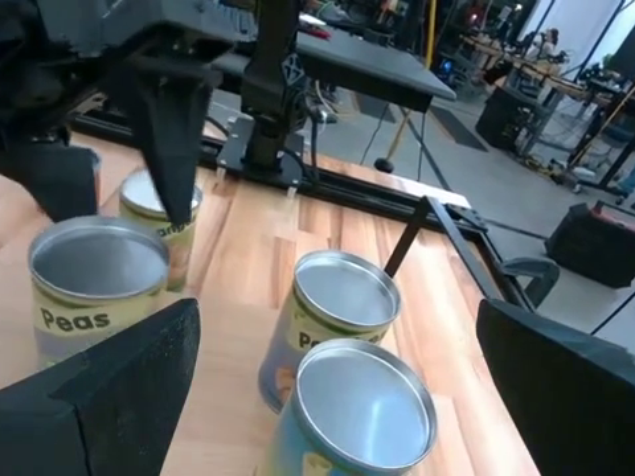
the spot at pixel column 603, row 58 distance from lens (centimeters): 361
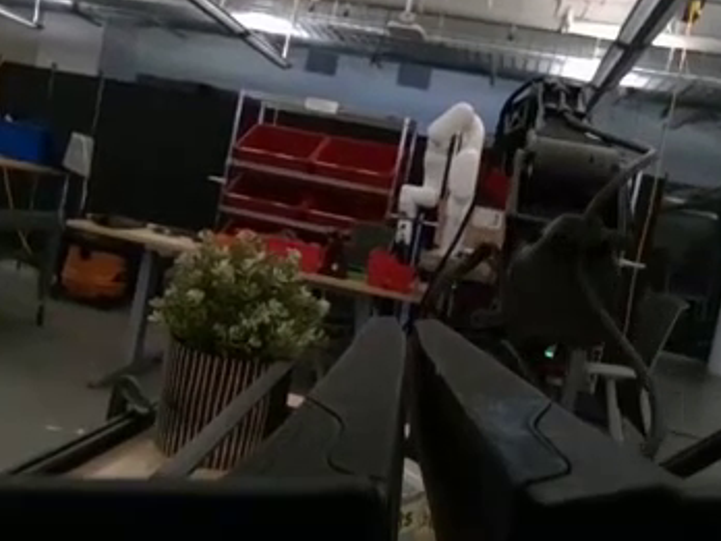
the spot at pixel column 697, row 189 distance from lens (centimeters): 417
